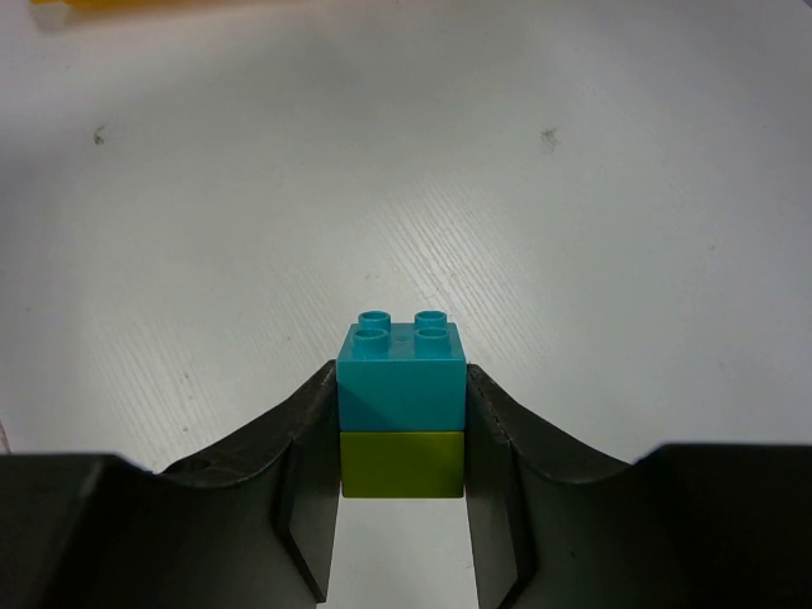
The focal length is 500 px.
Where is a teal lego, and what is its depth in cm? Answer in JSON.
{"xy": [401, 379], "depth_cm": 12.2}
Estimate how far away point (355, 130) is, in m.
0.39
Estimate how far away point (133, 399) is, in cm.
33.2
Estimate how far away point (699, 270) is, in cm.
34.5
